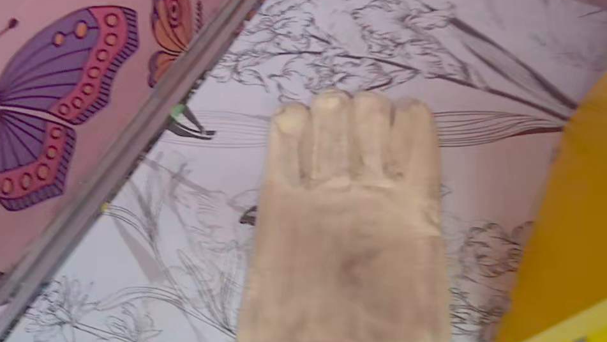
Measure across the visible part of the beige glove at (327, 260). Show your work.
Actual size ≈ 13.4 cm
Edge pixels: (253, 253), (445, 273)
Size in pixels = sqrt((445 - 253)^2 + (273 - 253)^2) = 193 px
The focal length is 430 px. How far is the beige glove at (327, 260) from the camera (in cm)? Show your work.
Distance from the camera = focal length * actual size / size in pixels = 430 * 13.4 / 193 = 29.9 cm
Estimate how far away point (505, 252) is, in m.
0.31
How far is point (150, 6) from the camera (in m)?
0.39
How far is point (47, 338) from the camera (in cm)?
29.7
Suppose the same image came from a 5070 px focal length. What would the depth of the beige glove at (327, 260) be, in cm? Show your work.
Distance from the camera = focal length * actual size / size in pixels = 5070 * 13.4 / 193 = 352.0 cm
